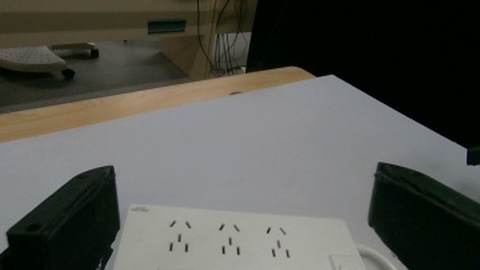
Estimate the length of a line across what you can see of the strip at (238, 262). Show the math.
Physical span ≈ 21.0 cm
Edge pixels: (116, 257), (365, 269)
Apparent span = √((365 - 116)² + (269 - 257)²) = 249 px
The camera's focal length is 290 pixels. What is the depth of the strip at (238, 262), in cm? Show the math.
Distance = focal length · physical span / apparent span = 290 · 21.0 / 249 = 24.5 cm
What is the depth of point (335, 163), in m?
0.401
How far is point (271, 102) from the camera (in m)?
0.511
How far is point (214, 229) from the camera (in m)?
0.259
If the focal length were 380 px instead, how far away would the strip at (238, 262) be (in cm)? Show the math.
Distance = focal length · physical span / apparent span = 380 · 21.0 / 249 = 32.0 cm
